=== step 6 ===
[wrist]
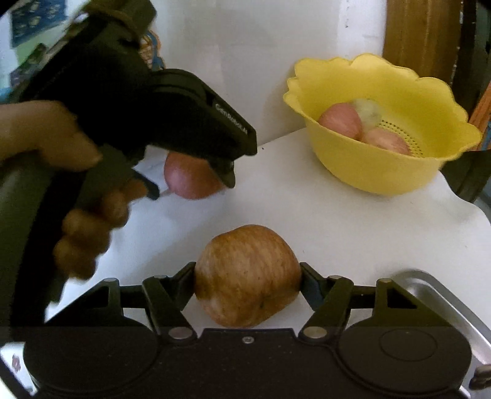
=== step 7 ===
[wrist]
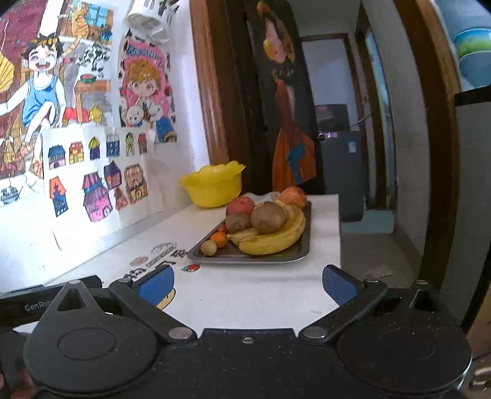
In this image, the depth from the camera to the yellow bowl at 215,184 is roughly 66 cm.
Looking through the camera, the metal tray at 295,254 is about 35 cm away.
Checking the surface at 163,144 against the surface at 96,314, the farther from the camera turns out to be the surface at 163,144.
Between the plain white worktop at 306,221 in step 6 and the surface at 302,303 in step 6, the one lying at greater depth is the plain white worktop at 306,221 in step 6.
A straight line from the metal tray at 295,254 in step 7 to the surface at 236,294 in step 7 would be 12 cm long.
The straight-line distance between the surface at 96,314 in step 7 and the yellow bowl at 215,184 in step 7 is 61 cm.
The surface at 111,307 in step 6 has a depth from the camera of 6 cm.
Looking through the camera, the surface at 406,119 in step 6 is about 23 cm away.
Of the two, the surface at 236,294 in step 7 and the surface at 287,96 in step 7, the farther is the surface at 287,96 in step 7.
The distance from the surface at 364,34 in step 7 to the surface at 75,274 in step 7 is 285 cm.
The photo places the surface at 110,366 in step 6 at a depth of 4 cm.
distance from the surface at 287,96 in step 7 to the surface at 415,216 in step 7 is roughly 108 cm
